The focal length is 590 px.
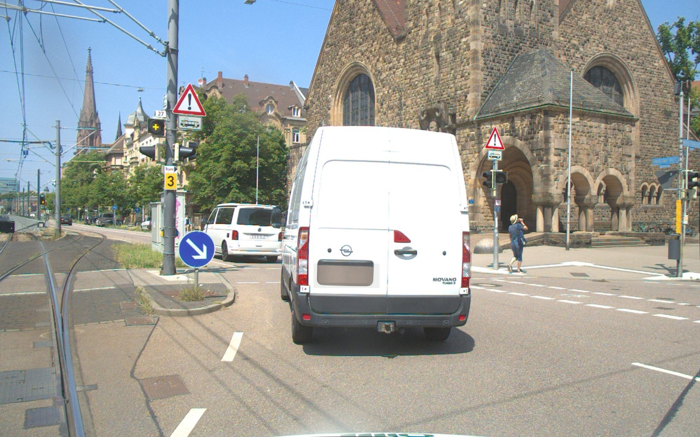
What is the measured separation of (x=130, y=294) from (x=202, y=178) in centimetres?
4589

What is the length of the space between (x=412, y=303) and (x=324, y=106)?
4482cm

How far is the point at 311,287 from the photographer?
6209 millimetres

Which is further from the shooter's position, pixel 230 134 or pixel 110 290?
pixel 230 134

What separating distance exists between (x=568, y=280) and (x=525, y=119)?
15871 mm

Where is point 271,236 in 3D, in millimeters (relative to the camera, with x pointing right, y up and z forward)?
(-2810, -706, 19748)

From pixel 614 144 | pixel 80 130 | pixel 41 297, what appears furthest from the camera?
pixel 80 130

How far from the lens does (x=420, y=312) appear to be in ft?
20.7

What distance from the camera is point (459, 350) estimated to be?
6576mm

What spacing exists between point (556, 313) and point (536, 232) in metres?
20.6

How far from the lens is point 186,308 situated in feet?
29.4

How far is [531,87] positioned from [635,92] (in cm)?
1722

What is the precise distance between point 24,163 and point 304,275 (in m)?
43.2

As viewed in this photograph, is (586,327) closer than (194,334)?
No

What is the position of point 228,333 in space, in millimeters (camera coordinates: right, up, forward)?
(-1638, -1457, 7588)

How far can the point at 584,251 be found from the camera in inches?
1015

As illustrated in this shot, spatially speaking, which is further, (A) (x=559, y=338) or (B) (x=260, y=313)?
(B) (x=260, y=313)

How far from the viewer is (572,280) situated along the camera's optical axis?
54.1 feet

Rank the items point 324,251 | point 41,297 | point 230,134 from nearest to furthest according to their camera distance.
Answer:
point 324,251, point 41,297, point 230,134

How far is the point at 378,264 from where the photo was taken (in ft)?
20.4

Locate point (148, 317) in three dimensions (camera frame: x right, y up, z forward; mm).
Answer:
(-3002, -1425, 8541)

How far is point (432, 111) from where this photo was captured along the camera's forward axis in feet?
121

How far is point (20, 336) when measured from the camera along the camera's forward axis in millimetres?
7211
